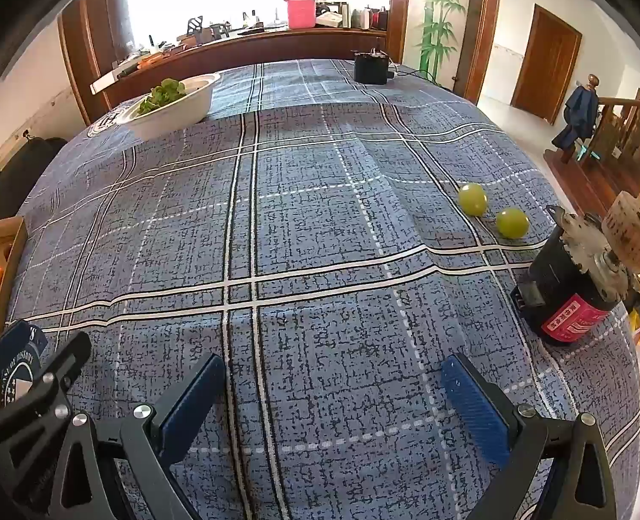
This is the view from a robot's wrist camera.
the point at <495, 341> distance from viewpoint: 10.9 centimetres.
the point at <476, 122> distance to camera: 22.6 centimetres.
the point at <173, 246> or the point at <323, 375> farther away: The point at <173, 246>.
